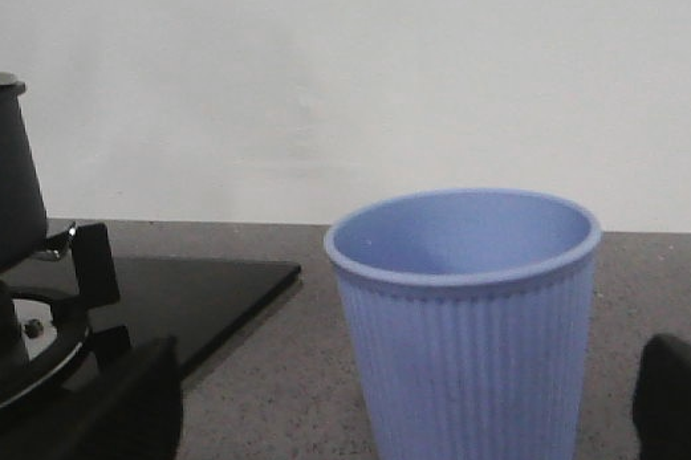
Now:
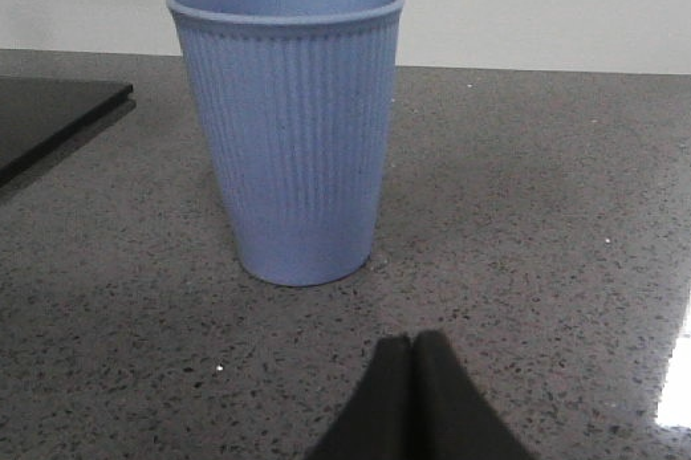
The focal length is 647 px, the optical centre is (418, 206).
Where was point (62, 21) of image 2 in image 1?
[244, 198]
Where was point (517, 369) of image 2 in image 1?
out of view
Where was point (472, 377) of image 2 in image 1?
out of view
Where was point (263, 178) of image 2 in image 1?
[427, 456]
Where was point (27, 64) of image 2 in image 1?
[210, 241]
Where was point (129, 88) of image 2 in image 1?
[297, 268]
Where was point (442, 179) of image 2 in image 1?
hidden
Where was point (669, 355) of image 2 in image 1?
out of view
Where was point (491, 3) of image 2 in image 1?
[681, 163]
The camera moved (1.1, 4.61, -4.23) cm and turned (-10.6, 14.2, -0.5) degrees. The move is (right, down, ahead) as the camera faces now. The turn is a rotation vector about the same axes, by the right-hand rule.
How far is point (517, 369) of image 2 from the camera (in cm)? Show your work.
Same point in image 1: out of view, so can't triangulate
Estimated depth ~ 22.2 cm
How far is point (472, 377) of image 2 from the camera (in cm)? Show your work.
Same point in image 1: out of view, so can't triangulate
Estimated depth ~ 21.8 cm
